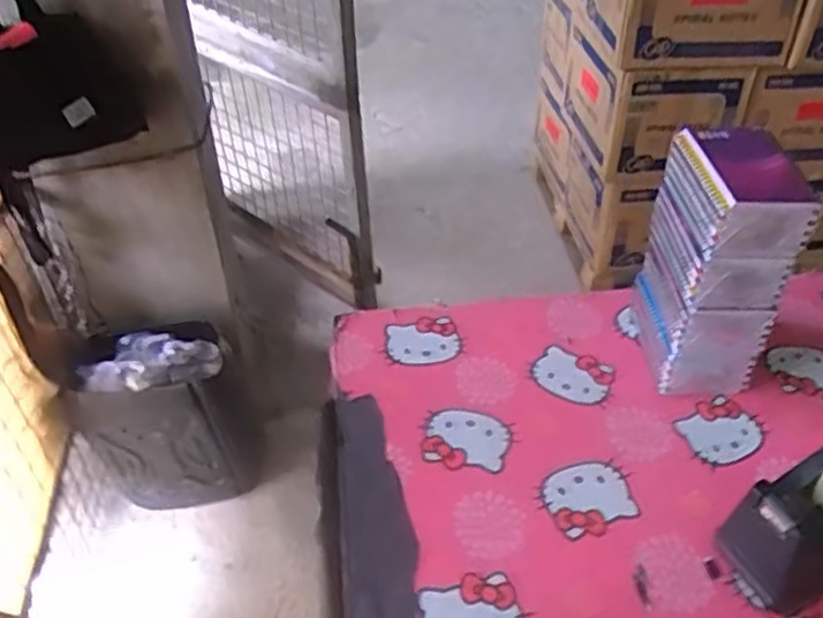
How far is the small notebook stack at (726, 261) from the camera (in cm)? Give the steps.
Edge pixels: (759, 129), (686, 394)
Physical size ~ 26.8 cm
Apparent size = sqrt((759 - 686)**2 + (394 - 129)**2) = 275 px
Focal length ~ 780 px
Distance = focal length * physical size / apparent size = 780 * 26.8 / 275 = 76.0 cm
